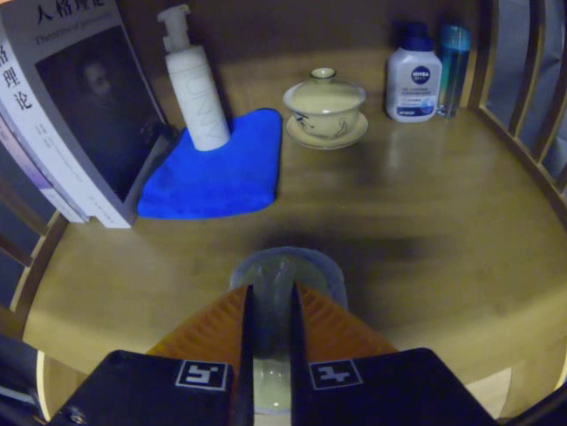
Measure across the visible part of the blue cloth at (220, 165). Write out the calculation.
Physical span: about 12.7 cm
Opposite edges: (152, 175), (278, 157)
Span in the image = sqrt((278 - 152)^2 + (175 - 157)^2) = 127 px
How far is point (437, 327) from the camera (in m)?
0.134
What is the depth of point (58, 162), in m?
0.184
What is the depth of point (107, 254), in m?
0.223
